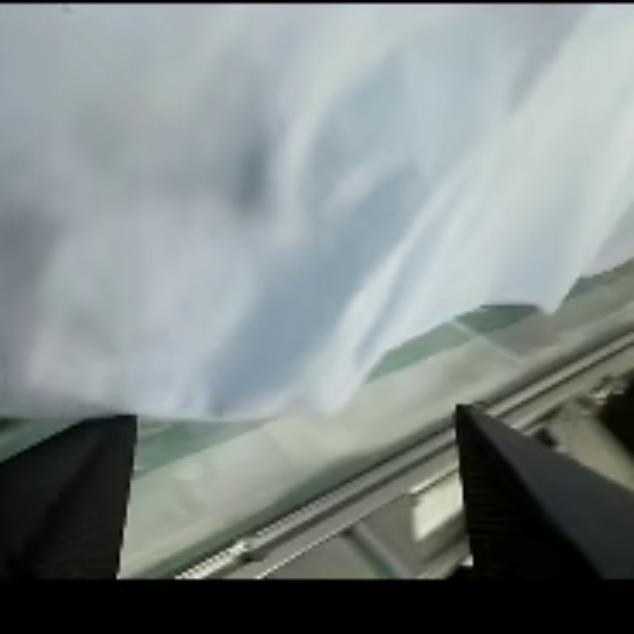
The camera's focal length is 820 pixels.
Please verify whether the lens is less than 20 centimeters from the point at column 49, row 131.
yep
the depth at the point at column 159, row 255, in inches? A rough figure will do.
approx. 6 inches
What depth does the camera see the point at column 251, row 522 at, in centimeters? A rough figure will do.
approx. 28 centimeters
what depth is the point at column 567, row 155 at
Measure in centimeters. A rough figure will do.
approx. 27 centimeters
